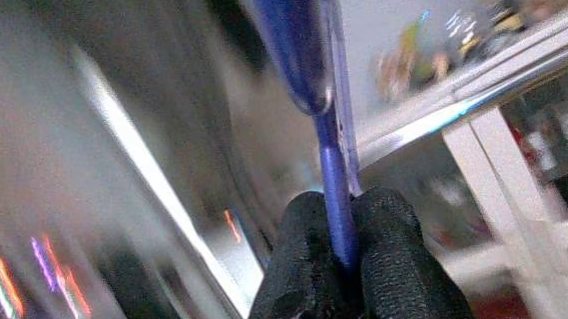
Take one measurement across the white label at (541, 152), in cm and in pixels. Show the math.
Real span ≈ 8.5 cm
Endpoints: (530, 133), (550, 168)
Span in the image = sqrt((550 - 530)^2 + (168 - 133)^2) = 40 px
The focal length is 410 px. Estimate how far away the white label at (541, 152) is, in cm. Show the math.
Distance = focal length * real span / span in the image = 410 * 8.5 / 40 = 87.1 cm
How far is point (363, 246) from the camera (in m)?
0.074
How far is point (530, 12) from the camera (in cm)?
85.0
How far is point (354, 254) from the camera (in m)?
0.073
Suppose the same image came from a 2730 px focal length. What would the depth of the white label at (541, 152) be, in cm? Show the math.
Distance = focal length * real span / span in the image = 2730 * 8.5 / 40 = 580.1 cm
